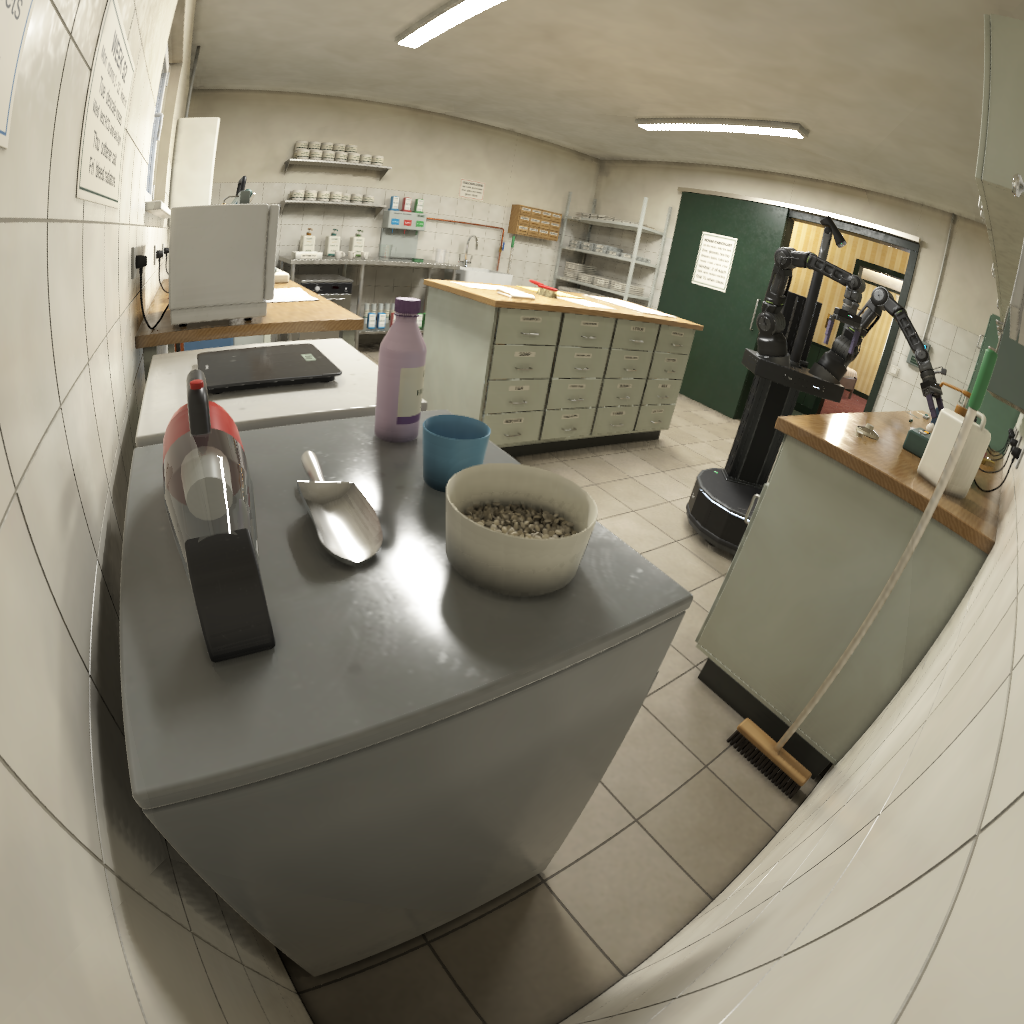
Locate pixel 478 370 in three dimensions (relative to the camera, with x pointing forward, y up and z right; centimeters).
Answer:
(250.6, 71.3, -16.9)

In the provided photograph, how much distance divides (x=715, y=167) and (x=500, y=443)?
3.98 meters

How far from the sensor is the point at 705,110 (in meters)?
2.61

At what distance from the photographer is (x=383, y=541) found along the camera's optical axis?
550mm

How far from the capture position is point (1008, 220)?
699mm

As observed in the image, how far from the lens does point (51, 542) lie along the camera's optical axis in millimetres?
325

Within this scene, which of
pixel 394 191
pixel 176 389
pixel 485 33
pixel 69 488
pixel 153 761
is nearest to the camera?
pixel 153 761

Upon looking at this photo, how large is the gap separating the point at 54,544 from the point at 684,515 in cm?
266.4

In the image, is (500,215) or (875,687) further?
(500,215)

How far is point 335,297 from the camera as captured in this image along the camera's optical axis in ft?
12.95

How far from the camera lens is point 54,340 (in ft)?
1.19

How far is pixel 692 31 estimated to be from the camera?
5.079 ft

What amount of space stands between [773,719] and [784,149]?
3.98 metres

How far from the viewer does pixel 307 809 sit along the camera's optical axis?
1.137 feet

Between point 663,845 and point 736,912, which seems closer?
point 736,912

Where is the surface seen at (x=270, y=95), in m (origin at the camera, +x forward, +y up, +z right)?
(3.048, 3.623, -2.101)

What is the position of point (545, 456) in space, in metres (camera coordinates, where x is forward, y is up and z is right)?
(3.008, 0.328, 0.198)

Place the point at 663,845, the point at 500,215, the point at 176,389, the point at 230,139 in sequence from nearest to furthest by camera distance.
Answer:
the point at 176,389
the point at 663,845
the point at 230,139
the point at 500,215

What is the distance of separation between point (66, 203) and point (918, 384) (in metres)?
4.67

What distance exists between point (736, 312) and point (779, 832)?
14.697 feet

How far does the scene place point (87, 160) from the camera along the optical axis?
38.1 cm

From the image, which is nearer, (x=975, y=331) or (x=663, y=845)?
(x=663, y=845)

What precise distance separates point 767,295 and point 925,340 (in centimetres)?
243.3
